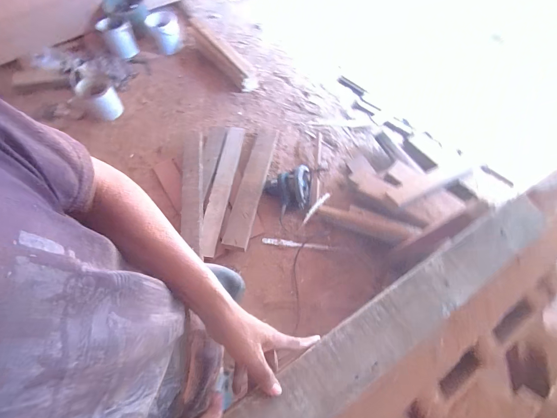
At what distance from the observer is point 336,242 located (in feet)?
4.248

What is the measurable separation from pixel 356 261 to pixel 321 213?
25.8cm

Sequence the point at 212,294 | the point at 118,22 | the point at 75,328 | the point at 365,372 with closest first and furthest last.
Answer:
1. the point at 75,328
2. the point at 212,294
3. the point at 365,372
4. the point at 118,22

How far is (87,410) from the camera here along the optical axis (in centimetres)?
21.2

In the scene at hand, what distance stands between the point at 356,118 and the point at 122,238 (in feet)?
4.802

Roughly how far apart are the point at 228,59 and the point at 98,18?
0.752m

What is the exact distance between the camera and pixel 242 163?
4.905 feet

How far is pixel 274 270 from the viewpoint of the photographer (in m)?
1.322

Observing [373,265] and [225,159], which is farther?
[225,159]

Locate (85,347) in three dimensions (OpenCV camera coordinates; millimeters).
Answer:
(-139, 100, 208)

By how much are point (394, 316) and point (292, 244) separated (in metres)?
0.887

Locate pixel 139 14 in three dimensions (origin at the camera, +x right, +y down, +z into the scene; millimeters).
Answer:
(-766, -1072, 1587)

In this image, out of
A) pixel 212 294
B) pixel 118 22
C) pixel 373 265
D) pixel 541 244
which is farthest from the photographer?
pixel 118 22

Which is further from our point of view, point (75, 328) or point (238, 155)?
point (238, 155)

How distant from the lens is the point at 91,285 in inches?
8.77

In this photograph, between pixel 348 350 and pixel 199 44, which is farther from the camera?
pixel 199 44

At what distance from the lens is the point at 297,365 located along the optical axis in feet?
1.369

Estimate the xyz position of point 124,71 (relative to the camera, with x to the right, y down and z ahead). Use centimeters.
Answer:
(-89.6, -80.2, 168.0)

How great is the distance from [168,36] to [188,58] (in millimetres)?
154

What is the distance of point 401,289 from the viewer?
0.485 meters

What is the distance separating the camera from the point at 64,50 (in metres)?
1.651

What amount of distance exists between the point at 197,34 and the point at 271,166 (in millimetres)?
889

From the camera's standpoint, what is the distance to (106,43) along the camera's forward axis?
1.630 m
